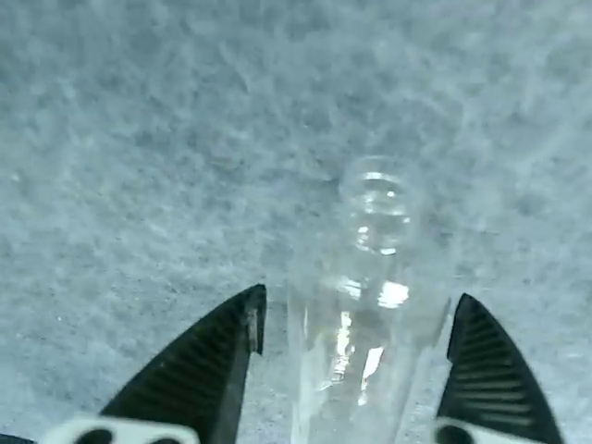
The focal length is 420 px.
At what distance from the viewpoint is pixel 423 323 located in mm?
134

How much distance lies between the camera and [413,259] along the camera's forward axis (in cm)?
12.4

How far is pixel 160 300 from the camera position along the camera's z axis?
15.7 centimetres

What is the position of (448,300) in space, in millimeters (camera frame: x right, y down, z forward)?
(44, 24, 131)

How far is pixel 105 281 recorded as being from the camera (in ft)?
0.510

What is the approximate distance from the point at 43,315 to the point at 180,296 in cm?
6.7

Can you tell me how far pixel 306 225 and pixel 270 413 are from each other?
0.362ft

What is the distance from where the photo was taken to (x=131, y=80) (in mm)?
108

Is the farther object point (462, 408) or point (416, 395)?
point (416, 395)

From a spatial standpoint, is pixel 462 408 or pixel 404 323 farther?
pixel 404 323

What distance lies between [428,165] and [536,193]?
29mm

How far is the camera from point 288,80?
0.102 m

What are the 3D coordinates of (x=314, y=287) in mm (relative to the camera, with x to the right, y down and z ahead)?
(2, 21, 133)

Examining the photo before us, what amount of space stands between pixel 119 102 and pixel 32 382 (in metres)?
0.172

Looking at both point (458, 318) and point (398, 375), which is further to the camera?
point (398, 375)

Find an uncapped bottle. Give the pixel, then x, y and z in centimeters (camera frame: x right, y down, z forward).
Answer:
[368,277], at (1.9, 1.7, 12.7)

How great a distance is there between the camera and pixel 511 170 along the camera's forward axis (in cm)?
10.7

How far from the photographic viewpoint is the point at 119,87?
11.0 cm
